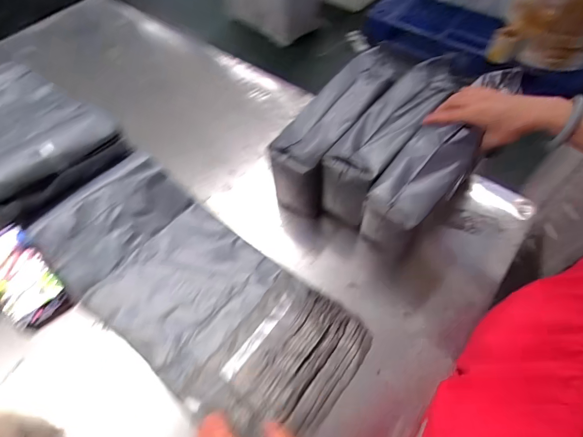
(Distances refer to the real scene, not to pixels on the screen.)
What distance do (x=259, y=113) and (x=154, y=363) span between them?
2.113 feet

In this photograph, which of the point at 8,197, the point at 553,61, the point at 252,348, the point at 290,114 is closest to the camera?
the point at 252,348

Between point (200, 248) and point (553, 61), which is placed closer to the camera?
point (200, 248)

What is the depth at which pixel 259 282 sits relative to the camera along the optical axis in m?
0.546

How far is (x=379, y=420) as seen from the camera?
477mm

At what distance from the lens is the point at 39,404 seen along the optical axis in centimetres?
52.8

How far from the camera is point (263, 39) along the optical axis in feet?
8.630

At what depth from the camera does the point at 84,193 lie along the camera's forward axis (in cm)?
60.5

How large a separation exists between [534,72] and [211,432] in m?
2.784

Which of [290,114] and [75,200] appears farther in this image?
[290,114]

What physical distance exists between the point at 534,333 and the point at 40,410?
0.648 meters

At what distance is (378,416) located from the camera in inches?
18.88

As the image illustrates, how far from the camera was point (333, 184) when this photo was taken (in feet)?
1.851

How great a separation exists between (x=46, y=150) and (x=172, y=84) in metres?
0.518

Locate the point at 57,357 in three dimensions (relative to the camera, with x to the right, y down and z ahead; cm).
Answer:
(-37.1, 22.1, 55.6)

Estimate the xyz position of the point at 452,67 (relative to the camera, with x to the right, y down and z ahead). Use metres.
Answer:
(1.153, -1.080, 2.501)

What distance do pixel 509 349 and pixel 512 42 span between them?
2.616 metres

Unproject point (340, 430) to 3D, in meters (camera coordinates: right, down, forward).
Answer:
(0.066, 0.285, 0.469)

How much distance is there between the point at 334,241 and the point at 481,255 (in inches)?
10.37

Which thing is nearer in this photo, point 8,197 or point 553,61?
point 8,197

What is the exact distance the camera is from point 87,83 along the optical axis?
101.5cm

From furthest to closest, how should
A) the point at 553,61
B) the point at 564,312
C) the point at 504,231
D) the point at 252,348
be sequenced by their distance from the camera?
1. the point at 553,61
2. the point at 504,231
3. the point at 252,348
4. the point at 564,312

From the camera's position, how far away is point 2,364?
0.534 metres
